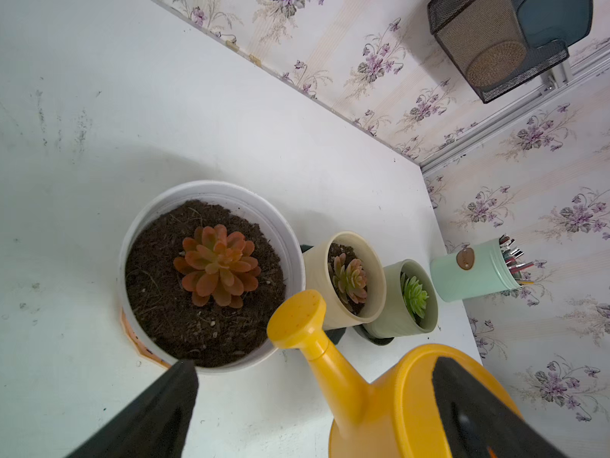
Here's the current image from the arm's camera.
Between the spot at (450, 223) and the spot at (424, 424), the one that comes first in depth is the spot at (424, 424).
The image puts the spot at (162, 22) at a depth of 15.3 inches.
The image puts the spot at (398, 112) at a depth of 27.5 inches.
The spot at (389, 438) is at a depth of 5.5 inches.
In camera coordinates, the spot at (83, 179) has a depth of 10.2 inches.
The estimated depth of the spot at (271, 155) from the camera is 16.9 inches.
